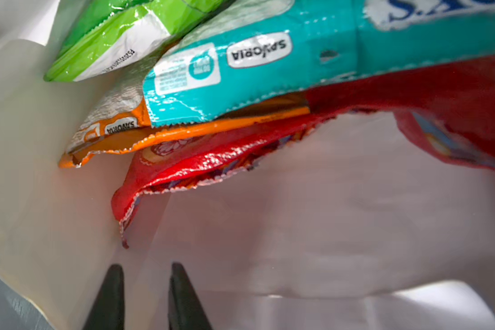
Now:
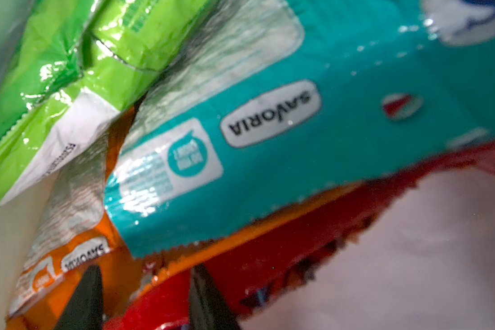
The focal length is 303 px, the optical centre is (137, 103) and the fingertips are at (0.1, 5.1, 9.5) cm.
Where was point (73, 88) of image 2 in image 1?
[143, 9]
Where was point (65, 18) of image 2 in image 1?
out of view
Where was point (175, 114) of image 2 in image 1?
[201, 38]
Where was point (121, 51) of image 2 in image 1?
out of view
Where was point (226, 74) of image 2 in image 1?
[239, 19]
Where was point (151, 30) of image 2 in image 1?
out of view
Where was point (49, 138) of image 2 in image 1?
[119, 41]
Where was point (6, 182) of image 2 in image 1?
[84, 64]
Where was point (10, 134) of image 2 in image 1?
[95, 30]
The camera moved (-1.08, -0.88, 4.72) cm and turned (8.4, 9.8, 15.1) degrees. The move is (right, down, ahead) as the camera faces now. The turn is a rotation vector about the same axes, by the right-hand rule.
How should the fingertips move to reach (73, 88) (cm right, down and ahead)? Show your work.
In image 1: (143, 9)
Lens distortion: small, but non-square pixels can throw off triangulation
Estimated depth: about 9.8 cm
Right of the camera = (x - centre x) * depth / focal length = (73 - 137) * 9.8 / 303 = -2.1 cm
Down from the camera = (y - centre y) * depth / focal length = (88 - 103) * 9.8 / 303 = -0.5 cm
Offset = (right, down, depth) - fingertips = (-2.1, -0.5, 9.8) - (0.1, 5.1, 9.5) = (-2.2, -5.6, 0.3) cm
Between the fingers? no
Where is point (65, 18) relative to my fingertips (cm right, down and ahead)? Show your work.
In image 1: out of view, so can't triangulate
Estimated depth: about 9.3 cm
Right of the camera: about -2.2 cm
Down from the camera: about -2.4 cm
Offset = (right, down, depth) - fingertips = (-2.2, -2.4, 9.3) - (0.1, 5.1, 9.5) = (-2.3, -7.5, -0.2) cm
Between the fingers? no
